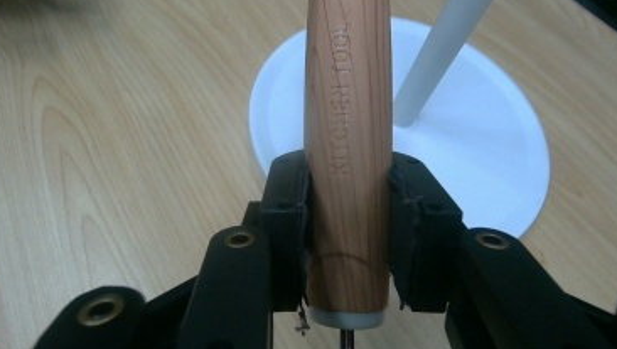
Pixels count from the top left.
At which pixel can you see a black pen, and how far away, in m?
Not visible

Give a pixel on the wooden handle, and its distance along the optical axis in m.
x=349, y=117, 0.09 m

